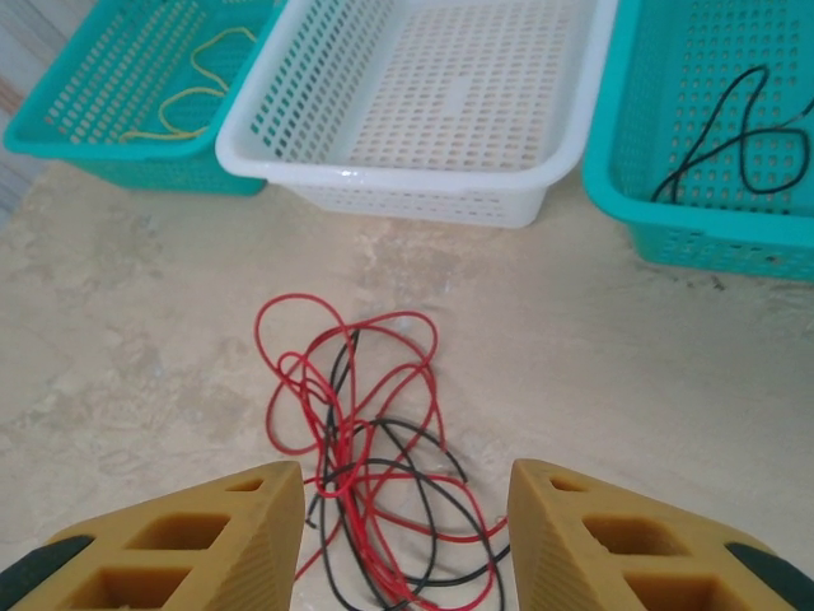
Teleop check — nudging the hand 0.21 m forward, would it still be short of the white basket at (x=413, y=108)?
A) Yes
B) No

A

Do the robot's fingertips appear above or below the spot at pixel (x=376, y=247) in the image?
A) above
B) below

B

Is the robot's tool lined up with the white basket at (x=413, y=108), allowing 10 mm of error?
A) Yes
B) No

B

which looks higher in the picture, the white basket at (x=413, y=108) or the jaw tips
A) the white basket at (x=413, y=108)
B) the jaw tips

A

